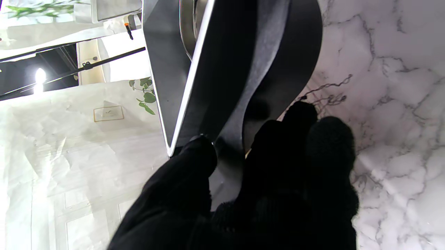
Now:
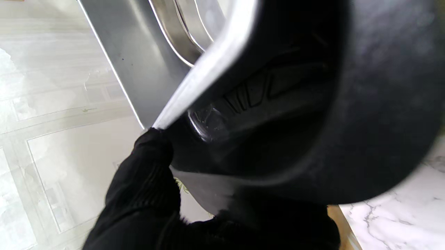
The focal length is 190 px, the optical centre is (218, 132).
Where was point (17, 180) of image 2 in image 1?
[111, 230]
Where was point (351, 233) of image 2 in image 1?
out of view
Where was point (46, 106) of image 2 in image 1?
[130, 182]
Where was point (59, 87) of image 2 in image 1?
[138, 169]
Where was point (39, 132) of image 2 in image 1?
[125, 198]
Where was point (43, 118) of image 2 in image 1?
[128, 190]
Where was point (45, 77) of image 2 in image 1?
[131, 163]
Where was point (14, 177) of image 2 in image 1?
[109, 228]
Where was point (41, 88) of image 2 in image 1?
[129, 170]
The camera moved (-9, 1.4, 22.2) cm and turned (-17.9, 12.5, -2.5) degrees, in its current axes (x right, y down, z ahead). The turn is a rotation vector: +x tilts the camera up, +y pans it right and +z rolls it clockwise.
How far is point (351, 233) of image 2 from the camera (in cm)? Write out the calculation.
Match in image 1: out of view, so can't triangulate
Estimated depth ≈ 37.1 cm
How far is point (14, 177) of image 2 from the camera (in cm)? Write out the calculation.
Match in image 1: (109, 228)
Lens distortion: too large to triangulate
Estimated depth ≈ 39.0 cm
